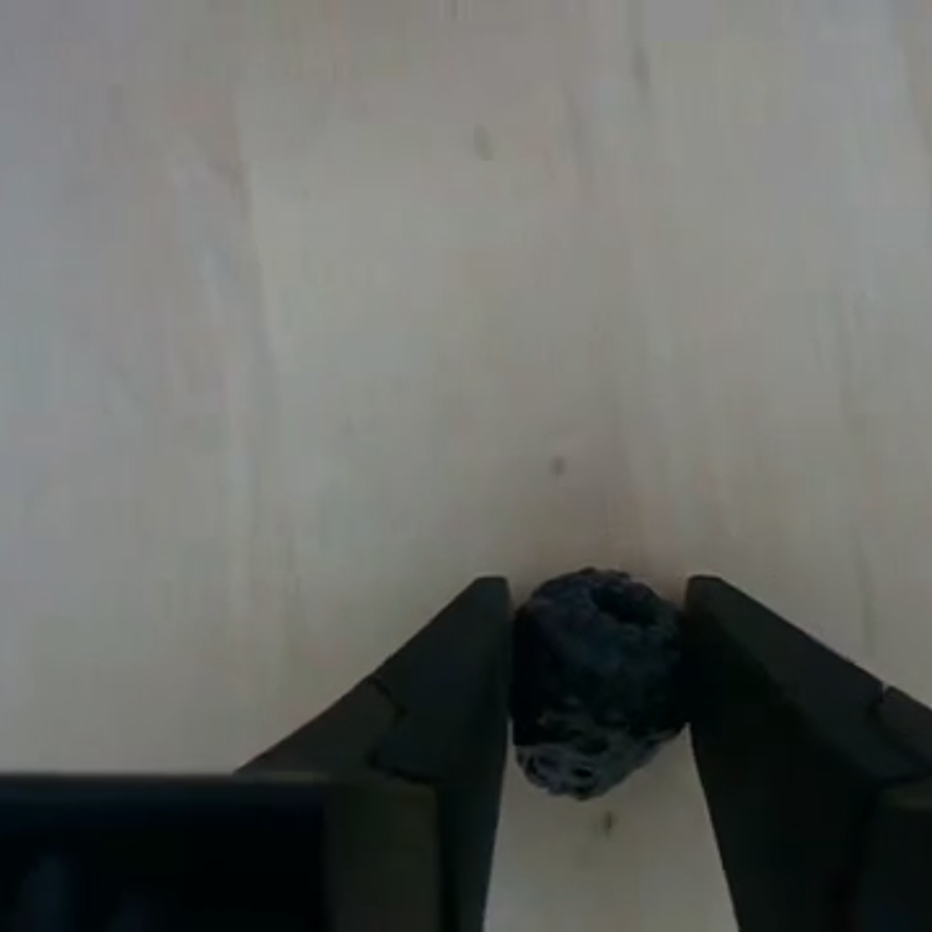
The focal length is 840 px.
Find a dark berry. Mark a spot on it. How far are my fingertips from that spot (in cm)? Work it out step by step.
Where the fingertips would meet: at (600, 621), depth ≈ 11.0 cm
Dark berry: at (594, 687), depth ≈ 9.5 cm
Ahead = object depth − fingertip depth = 9.5 − 11.0 = -1.5 cm
Right of the fingertips ≈ -0.2 cm
Down from the fingertips ≈ 0.5 cm
Straight-line distance = √(ahead² + right² + down²) = √((-1.5)² + (-0.2)² + 0.5²) = 1.6 cm
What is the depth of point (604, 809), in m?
0.109
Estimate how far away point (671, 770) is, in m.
0.109
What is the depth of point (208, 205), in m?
0.119
